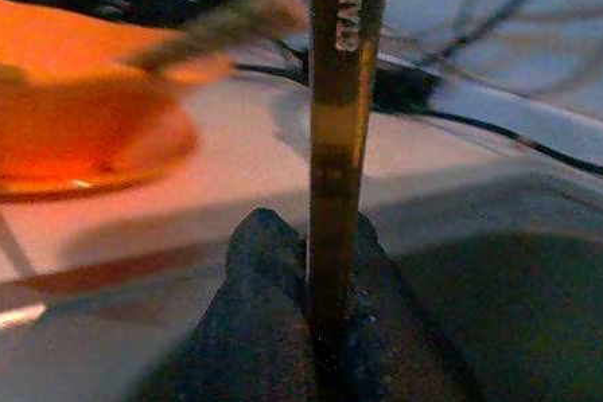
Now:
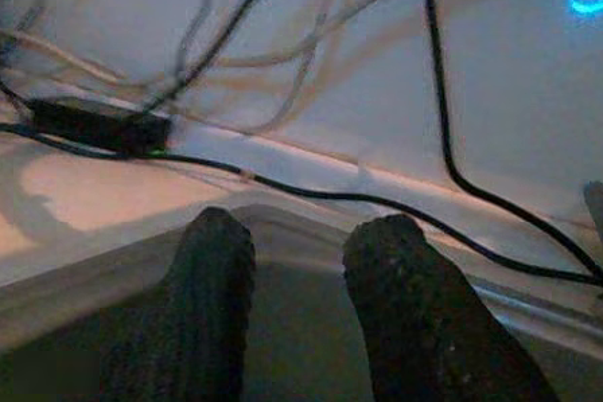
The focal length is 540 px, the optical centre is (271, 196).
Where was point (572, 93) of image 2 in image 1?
out of view
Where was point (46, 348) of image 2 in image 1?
hidden
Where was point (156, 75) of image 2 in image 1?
[430, 31]
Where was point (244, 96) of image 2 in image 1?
[531, 55]
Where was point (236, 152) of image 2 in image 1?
[513, 116]
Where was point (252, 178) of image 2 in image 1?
[530, 145]
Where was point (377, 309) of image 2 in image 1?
on the gripper
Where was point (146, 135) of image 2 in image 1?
[412, 91]
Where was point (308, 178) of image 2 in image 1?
[600, 152]
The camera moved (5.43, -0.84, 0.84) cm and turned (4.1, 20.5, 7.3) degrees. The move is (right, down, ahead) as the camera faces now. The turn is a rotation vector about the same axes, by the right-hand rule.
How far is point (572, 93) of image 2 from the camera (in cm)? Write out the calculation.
In image 1: out of view, so can't triangulate
Depth by eye ≈ 35.0 cm
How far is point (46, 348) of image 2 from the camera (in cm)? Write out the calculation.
In image 1: hidden, so can't triangulate
Depth by eye ≈ 23.8 cm
